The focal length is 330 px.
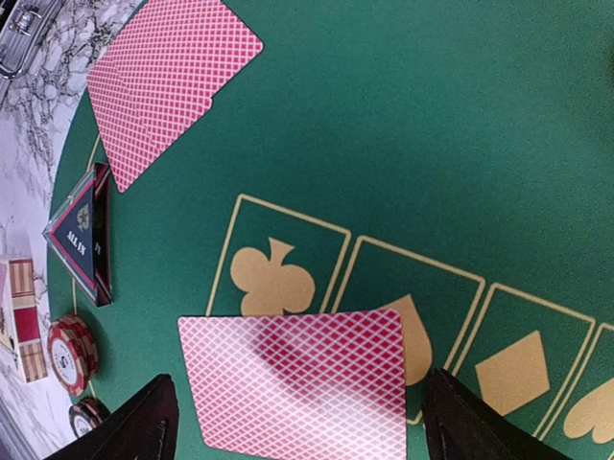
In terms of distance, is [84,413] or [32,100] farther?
[32,100]

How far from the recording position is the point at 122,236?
5.51 inches

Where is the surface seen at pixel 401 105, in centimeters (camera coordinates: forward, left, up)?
(9.8, -3.3, 3.9)

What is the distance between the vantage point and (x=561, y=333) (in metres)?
0.079

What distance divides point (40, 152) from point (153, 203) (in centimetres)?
13.2

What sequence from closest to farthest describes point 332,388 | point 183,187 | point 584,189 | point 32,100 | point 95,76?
point 584,189
point 332,388
point 183,187
point 95,76
point 32,100

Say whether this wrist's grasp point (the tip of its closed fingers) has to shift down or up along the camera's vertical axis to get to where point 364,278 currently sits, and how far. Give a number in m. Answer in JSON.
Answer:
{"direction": "up", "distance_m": 0.036}

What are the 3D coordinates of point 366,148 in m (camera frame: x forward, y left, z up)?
(0.102, -0.021, 0.025)

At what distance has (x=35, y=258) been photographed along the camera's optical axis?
7.02 inches

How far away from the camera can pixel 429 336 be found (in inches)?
3.75

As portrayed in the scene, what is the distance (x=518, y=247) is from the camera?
3.38 inches

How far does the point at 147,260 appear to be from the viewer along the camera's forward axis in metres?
0.134

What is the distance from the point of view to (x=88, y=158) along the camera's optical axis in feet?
0.497

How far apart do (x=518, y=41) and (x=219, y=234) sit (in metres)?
0.129

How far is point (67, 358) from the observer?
137mm

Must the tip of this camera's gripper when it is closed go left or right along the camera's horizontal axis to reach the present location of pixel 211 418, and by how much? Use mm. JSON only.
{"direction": "left", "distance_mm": 39}

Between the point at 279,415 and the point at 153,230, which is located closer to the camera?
the point at 279,415

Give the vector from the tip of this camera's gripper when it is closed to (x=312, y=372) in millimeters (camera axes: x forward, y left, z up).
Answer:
(15, -4, 1)

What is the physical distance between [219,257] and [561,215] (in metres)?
0.120

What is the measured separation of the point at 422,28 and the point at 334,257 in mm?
85

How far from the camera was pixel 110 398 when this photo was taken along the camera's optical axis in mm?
148

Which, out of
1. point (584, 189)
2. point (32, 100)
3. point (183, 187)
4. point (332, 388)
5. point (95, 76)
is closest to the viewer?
point (584, 189)

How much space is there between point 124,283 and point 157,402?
7.7 centimetres

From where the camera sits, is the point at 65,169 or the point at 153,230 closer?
the point at 153,230

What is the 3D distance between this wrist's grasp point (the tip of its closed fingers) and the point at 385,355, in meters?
0.029

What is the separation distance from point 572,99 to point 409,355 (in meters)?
0.102

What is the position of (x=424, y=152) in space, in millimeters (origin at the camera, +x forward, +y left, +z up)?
(96, -39, 23)
